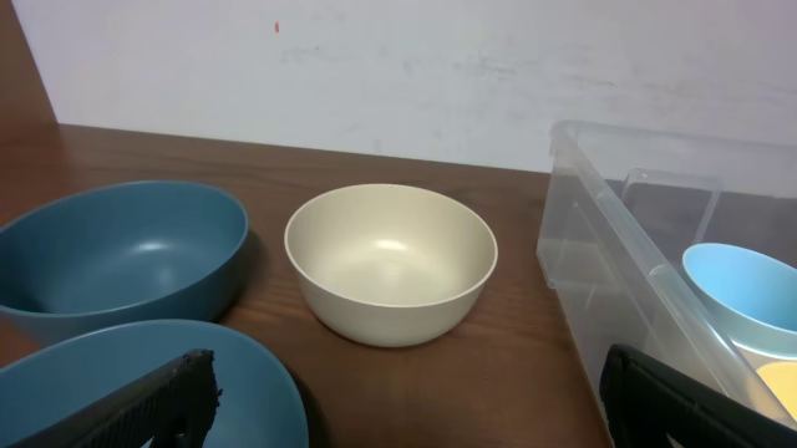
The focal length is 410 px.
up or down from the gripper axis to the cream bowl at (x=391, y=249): down
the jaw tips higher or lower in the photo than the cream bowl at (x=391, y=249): lower
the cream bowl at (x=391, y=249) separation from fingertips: 29.4 cm
